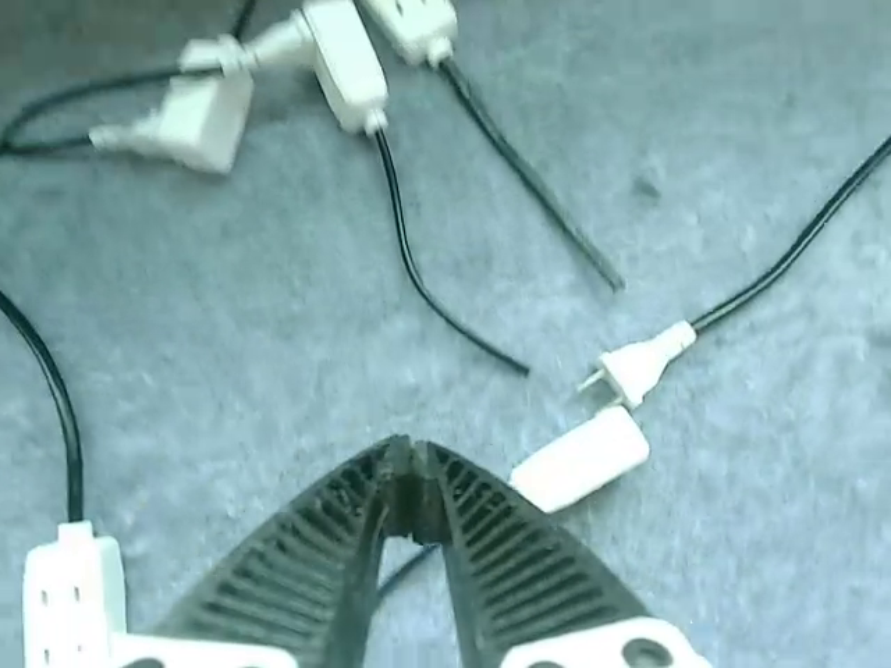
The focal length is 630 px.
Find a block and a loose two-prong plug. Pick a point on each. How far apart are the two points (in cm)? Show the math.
Block: at (70, 600), depth ≈ 23.4 cm
Loose two-prong plug: at (639, 365), depth ≈ 24.6 cm
Gap in the image plane ≈ 23.2 cm
Depth gap = 24.6 - 23.4 = 1.2 cm
Distance = √(gap in the image plane² + depth gap²) = √(23.2² + 1.2²) = 23.2 cm
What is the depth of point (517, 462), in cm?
24.9
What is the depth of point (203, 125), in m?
0.254
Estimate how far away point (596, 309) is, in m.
0.256
